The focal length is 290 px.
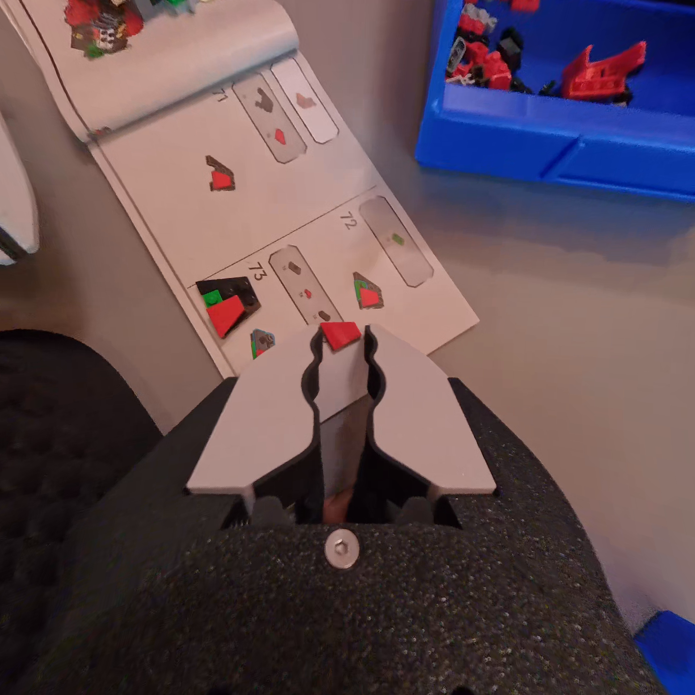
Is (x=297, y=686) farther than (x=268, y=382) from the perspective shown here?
No

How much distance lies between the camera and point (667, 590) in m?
0.145

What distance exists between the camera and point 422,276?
0.516 ft

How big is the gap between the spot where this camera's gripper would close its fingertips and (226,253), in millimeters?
73

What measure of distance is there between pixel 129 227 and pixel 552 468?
0.249 meters

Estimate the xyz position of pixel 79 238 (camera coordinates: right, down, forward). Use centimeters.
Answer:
(-13.5, -5.5, 14.7)

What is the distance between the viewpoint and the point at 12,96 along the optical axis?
154mm

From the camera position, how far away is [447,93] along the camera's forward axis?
11.4 cm

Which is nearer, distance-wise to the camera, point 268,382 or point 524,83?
point 268,382

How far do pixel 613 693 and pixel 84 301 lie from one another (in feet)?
0.674

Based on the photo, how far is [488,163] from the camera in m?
0.138

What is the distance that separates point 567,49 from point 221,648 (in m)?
0.302

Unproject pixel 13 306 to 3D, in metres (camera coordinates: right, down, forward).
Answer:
(-0.162, -0.020, 0.141)

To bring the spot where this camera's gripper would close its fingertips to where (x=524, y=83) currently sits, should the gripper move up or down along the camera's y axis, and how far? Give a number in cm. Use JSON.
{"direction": "up", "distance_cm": 14.7}

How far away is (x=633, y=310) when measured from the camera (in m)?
0.163

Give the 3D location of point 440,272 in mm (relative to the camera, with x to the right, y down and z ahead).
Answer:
(51, -41, 158)

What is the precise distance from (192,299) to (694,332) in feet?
0.899

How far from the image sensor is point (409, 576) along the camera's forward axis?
47mm

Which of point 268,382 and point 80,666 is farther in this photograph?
point 268,382

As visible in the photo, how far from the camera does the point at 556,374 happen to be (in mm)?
156

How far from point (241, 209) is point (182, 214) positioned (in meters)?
0.030

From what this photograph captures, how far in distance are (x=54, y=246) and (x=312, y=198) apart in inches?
5.18

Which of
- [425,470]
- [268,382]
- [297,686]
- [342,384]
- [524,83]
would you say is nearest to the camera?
[297,686]

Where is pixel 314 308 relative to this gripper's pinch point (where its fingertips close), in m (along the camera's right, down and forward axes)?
(-0.016, -0.010, 0.007)

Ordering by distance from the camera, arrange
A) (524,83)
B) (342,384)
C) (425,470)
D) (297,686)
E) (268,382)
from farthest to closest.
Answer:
(524,83) > (342,384) > (268,382) > (425,470) > (297,686)

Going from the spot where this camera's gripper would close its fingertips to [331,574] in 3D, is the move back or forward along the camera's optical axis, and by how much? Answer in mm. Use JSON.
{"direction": "back", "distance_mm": 97}

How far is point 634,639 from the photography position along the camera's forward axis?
0.458ft
